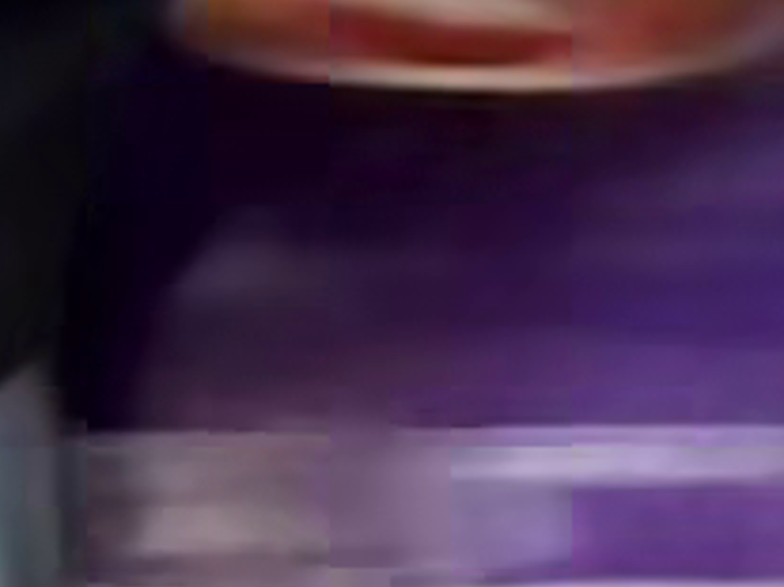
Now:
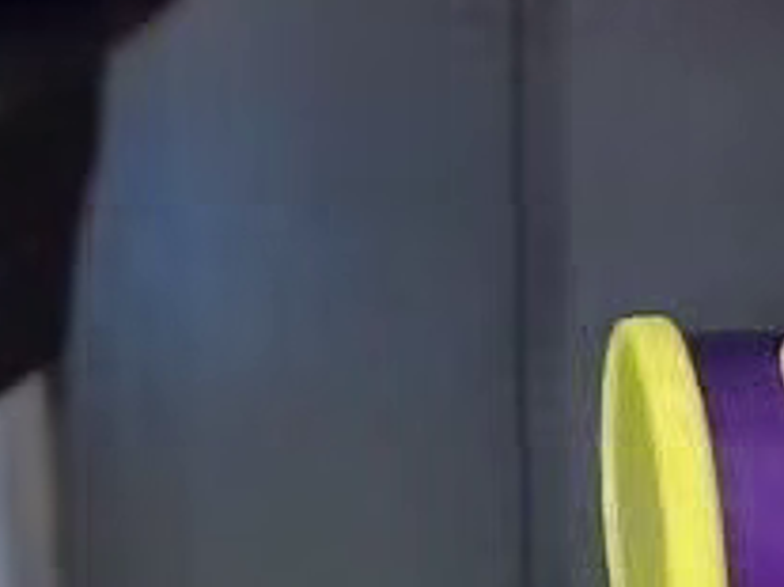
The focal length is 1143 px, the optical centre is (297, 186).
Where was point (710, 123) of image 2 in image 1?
out of view
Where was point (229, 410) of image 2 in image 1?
hidden
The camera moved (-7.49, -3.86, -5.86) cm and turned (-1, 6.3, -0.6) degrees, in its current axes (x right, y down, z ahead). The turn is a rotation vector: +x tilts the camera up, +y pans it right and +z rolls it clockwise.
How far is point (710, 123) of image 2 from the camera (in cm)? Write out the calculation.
In image 1: out of view, so can't triangulate
Depth by eye ≈ 37.6 cm
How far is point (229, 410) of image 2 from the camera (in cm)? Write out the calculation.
In image 1: hidden, so can't triangulate
Depth by eye ≈ 38.1 cm
